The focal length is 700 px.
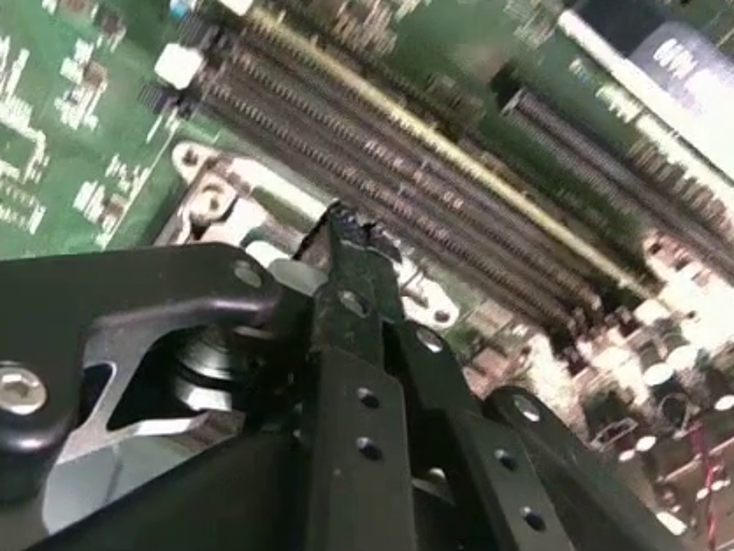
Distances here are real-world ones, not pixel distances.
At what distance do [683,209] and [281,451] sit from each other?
155 mm

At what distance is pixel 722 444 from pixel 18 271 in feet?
0.76

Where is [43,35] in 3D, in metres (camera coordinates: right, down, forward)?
(-0.085, -0.063, 0.177)

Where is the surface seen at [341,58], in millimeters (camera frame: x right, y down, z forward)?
(-7, -55, 179)

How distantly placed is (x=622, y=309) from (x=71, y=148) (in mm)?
167

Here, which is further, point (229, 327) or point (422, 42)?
point (422, 42)

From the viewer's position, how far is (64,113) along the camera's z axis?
0.19 metres

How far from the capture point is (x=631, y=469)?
257mm

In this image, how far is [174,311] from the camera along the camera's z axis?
0.09m

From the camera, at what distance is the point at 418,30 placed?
0.578 ft

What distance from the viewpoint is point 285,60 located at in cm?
17.7

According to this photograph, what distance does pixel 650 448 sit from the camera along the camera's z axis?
0.26 meters

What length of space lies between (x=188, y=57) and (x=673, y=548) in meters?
0.14

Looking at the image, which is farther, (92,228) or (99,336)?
(92,228)

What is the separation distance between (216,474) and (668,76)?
8.9cm

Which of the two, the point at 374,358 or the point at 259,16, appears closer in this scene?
the point at 374,358

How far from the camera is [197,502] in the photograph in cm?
7.1

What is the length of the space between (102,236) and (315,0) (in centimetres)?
9.8

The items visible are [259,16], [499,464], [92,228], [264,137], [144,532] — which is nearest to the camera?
[144,532]

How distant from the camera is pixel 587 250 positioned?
0.689ft

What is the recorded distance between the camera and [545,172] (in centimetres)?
19.8

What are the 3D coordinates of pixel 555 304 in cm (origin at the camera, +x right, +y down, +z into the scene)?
(5.8, 0.9, 22.1)

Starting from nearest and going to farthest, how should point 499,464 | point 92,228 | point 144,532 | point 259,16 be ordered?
point 144,532 < point 499,464 < point 259,16 < point 92,228
